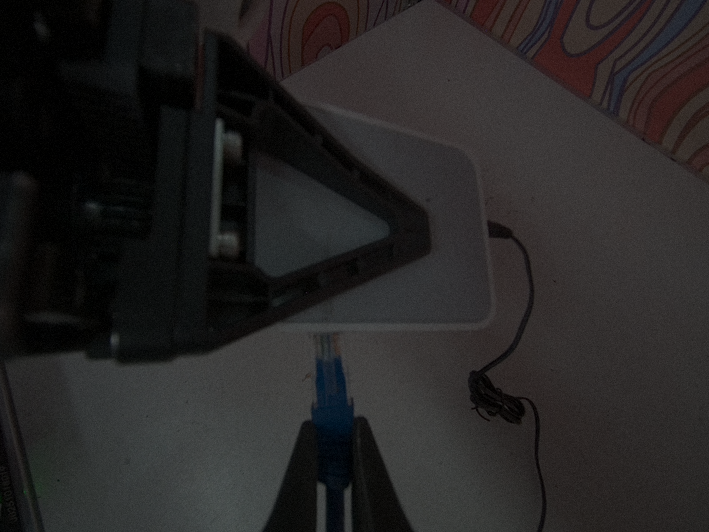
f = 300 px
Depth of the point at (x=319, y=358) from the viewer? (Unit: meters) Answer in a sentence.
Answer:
From the lens, the point at (x=319, y=358) is about 0.095 meters away.
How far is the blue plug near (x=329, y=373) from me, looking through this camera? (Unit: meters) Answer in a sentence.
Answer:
From where the picture was taken, the blue plug near (x=329, y=373) is about 0.093 meters away.
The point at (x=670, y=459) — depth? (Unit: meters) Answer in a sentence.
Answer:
The point at (x=670, y=459) lies at roughly 0.261 meters from the camera.
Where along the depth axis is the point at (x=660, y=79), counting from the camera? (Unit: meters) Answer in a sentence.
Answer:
The distance between the lens and the point at (x=660, y=79) is 0.377 meters.
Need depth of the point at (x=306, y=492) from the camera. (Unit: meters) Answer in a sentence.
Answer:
Along the camera's viewing axis, the point at (x=306, y=492) is 0.064 meters out.
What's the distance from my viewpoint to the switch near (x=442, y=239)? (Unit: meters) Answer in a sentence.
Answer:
Looking through the camera, the switch near (x=442, y=239) is about 0.112 meters away.
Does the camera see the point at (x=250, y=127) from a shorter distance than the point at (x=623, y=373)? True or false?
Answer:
True
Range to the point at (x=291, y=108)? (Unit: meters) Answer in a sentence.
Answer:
Looking through the camera, the point at (x=291, y=108) is about 0.076 meters away.
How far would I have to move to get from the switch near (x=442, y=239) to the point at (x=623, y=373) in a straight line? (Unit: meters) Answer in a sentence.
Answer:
The Euclidean distance from the switch near (x=442, y=239) to the point at (x=623, y=373) measures 0.286 meters.
